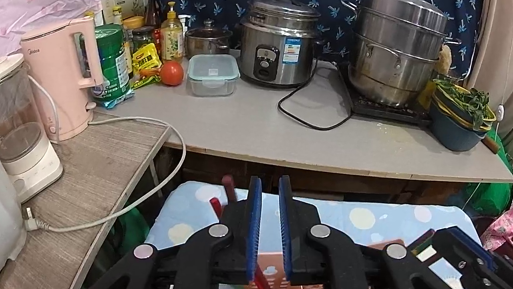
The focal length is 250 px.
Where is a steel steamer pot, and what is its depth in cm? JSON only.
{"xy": [399, 38], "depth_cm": 55.4}
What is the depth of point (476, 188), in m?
0.675
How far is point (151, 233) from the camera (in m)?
0.360
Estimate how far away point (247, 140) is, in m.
0.548
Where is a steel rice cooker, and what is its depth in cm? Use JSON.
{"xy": [281, 42], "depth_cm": 67.8}
